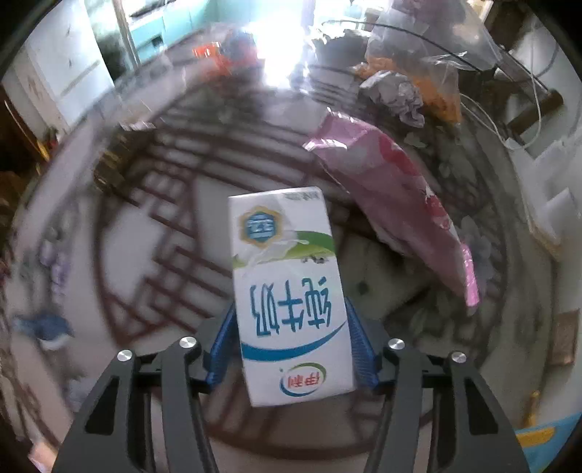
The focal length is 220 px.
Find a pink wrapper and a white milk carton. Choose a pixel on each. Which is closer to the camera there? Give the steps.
Pink wrapper: pixel (362, 158), depth ≈ 12.3 cm
White milk carton: pixel (295, 347), depth ≈ 9.2 cm
Depths: 9.2 < 12.3
Closer to the camera: white milk carton
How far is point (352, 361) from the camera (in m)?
0.092
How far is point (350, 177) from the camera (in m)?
0.135
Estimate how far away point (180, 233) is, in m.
0.149
